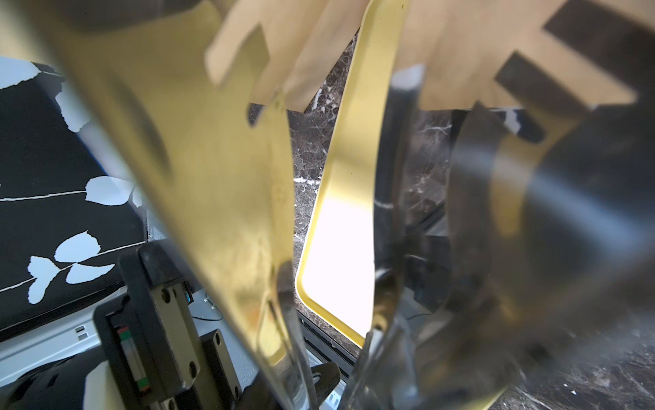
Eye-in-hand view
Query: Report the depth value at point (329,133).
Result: 298 millimetres
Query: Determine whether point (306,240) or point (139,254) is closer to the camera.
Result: point (139,254)
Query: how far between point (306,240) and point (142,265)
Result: 231 millimetres
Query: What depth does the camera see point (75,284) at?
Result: 575 millimetres
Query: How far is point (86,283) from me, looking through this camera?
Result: 594 millimetres
